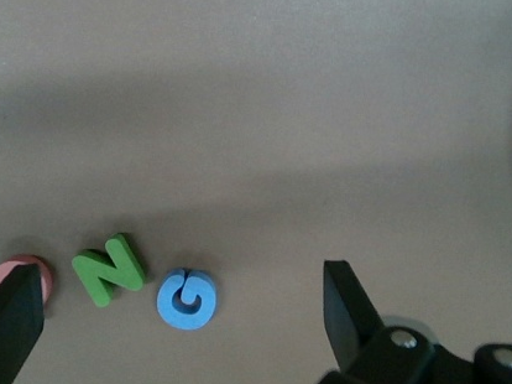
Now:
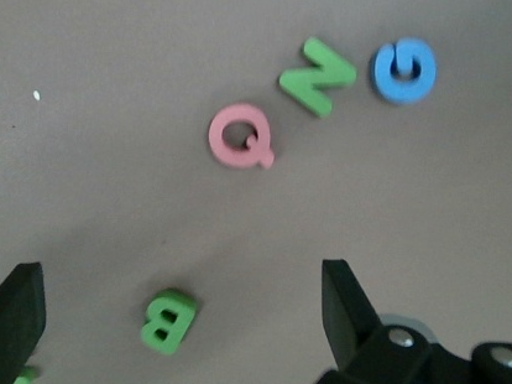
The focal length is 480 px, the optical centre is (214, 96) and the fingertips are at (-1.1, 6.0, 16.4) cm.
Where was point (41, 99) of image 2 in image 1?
out of view
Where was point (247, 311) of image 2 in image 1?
out of view
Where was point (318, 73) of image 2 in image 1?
[108, 270]
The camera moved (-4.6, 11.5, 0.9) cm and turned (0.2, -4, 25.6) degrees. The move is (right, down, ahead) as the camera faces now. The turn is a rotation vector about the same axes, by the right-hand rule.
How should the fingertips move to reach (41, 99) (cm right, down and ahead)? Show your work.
In image 1: out of view, so can't triangulate
Estimated depth ≈ 25.6 cm
Right of the camera = (x - centre x) * depth / focal length = (41 - 214) * 25.6 / 480 = -9.2 cm
Down from the camera = (y - centre y) * depth / focal length = (99 - 96) * 25.6 / 480 = 0.2 cm
Offset = (right, down, depth) - fingertips = (-9.2, 0.2, 25.6) - (-1.1, 6.0, 16.4) = (-8.1, -5.8, 9.2) cm
Would closing now pinch that exact spot? no
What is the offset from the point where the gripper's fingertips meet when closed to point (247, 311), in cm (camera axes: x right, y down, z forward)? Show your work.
In image 1: out of view, so can't triangulate
Estimated depth ≈ 26.7 cm
Right of the camera ≈ 1.9 cm
Down from the camera ≈ 12.1 cm
Offset = (right, down, depth) - fingertips = (1.9, 12.1, 26.7) - (-1.1, 6.0, 16.4) = (3.0, 6.1, 10.3) cm
Would closing now pinch that exact spot? no
